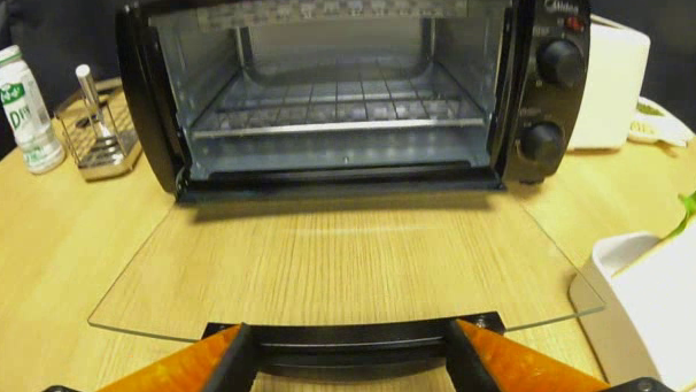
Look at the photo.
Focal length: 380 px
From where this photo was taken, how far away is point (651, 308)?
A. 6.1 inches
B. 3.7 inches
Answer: A.
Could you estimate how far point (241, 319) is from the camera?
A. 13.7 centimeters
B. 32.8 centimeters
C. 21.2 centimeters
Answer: C.
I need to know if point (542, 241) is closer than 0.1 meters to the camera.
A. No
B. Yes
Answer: A.
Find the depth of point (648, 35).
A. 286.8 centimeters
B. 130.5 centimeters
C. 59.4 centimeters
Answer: C.
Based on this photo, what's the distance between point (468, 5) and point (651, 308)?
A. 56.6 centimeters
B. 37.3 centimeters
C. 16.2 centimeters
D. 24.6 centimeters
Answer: D.
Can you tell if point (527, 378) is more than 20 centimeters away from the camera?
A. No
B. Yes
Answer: A.
